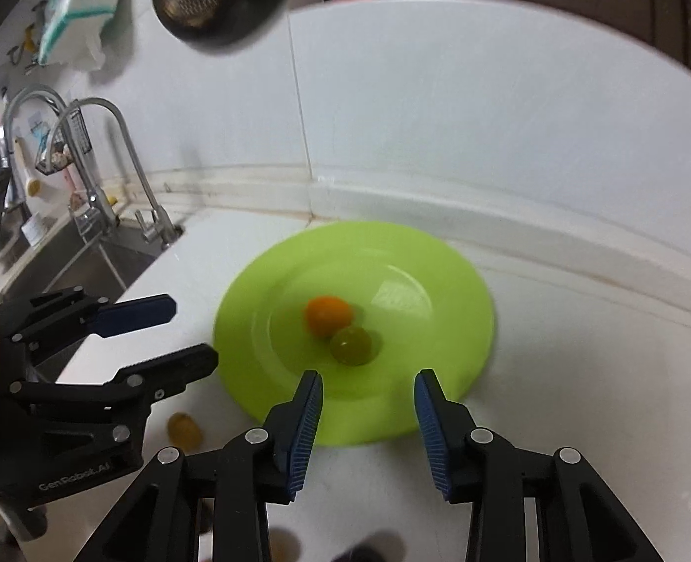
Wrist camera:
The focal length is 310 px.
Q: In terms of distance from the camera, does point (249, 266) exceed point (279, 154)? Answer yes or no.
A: No
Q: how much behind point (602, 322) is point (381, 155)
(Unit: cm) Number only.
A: 8.6
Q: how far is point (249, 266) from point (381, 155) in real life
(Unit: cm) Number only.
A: 16.8
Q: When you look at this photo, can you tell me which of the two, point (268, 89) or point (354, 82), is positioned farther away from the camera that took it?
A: point (268, 89)
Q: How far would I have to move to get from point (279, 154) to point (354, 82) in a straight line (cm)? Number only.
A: 13.2
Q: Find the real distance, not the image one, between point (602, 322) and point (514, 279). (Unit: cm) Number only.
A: 9.8
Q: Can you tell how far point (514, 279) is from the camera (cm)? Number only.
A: 25.3
